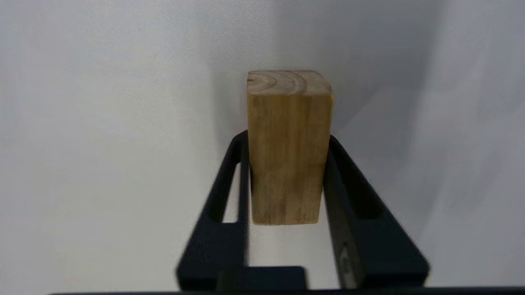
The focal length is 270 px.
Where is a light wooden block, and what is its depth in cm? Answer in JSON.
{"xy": [289, 148], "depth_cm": 9.3}
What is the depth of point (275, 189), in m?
0.100
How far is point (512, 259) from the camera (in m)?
0.152
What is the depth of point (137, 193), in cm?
15.7
